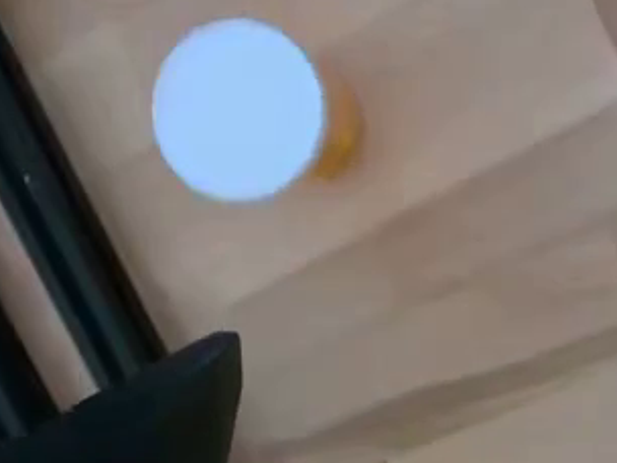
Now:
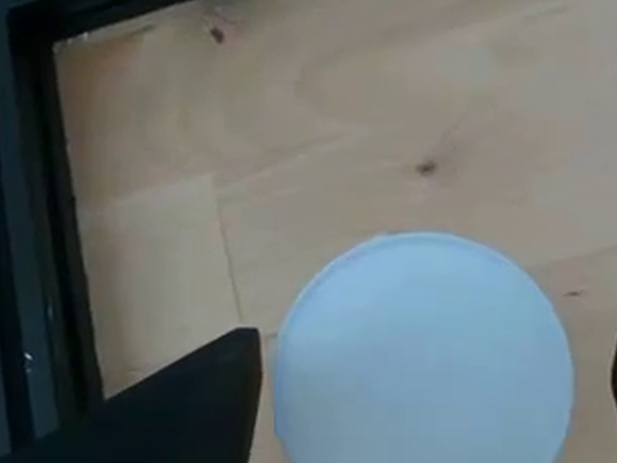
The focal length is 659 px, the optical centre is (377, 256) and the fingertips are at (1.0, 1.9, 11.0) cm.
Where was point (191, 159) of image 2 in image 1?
[92, 11]
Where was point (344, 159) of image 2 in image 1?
out of view
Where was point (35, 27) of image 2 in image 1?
out of view
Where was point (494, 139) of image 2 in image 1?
out of view
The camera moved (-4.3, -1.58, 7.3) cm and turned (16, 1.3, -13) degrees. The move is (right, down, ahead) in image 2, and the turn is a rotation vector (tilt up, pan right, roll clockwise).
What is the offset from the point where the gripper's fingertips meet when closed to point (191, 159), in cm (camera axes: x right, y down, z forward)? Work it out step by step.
In image 1: (92, 11)
Lens distortion: small
Without the rotation = (92, 11) rotated by (-16, -1.3, 13) degrees = (134, 148)
Shift in x = 134 - 191 = -57 px
Pixels from centre = 134 - 377 = -243 px
Depth = (focal length * move right - pixels from centre * move ahead) / shift = (659 * (-4.3) - (-243) * 7.3) / (-57) = (-2833.7 - (-1773.9)) / (-57) = -1059.8 / (-57) = 18.6 cm
Right of the camera = (x - centre x) * depth / focal length = (191 - 377) * 18.6 / 659 = -5.2 cm
Down from the camera = (y - centre y) * depth / focal length = (159 - 256) * 18.6 / 659 = -2.7 cm
From the fingertips = (right, down, depth) - fingertips = (-5.2, -2.7, 18.6) - (1.0, 1.9, 11.0) = (-6.2, -4.6, 7.6) cm
Between the fingers? no
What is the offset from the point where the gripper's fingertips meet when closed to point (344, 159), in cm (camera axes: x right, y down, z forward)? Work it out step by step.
In image 1: out of view, so can't triangulate
Estimated depth ~ 17.5 cm
Right of the camera = (x - centre x) * depth / focal length = (344 - 377) * 17.5 / 659 = -0.9 cm
Down from the camera = (y - centre y) * depth / focal length = (159 - 256) * 17.5 / 659 = -2.6 cm
From the fingertips = (right, down, depth) - fingertips = (-0.9, -2.6, 17.5) - (1.0, 1.9, 11.0) = (-1.9, -4.5, 6.5) cm
Between the fingers? no
